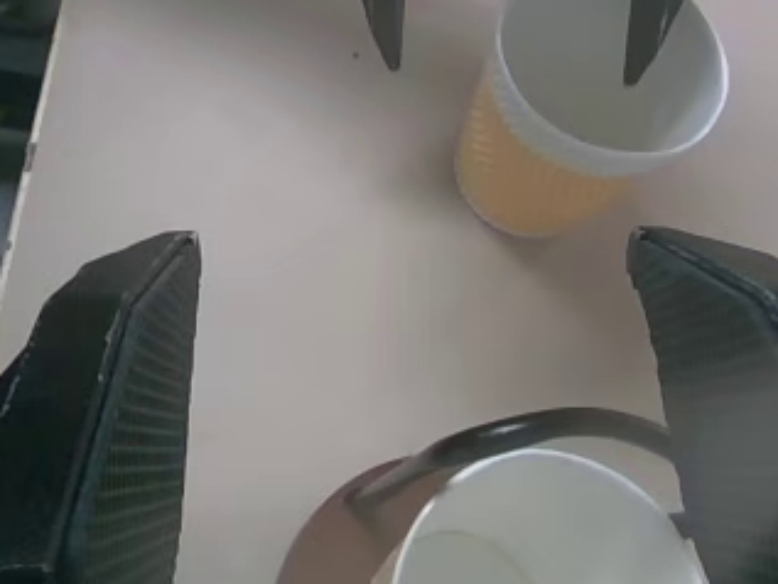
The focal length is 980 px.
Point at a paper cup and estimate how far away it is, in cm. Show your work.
Pixel: (528, 158)
Edges: (488, 70), (699, 141)
Apparent size = sqrt((699 - 488)^2 + (141 - 70)^2) = 223 px
Actual size ≈ 6.3 cm
Depth = focal length * actual size / apparent size = 980 * 6.3 / 223 = 27.7 cm
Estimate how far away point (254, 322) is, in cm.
32.5
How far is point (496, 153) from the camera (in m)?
0.309
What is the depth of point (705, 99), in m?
0.282
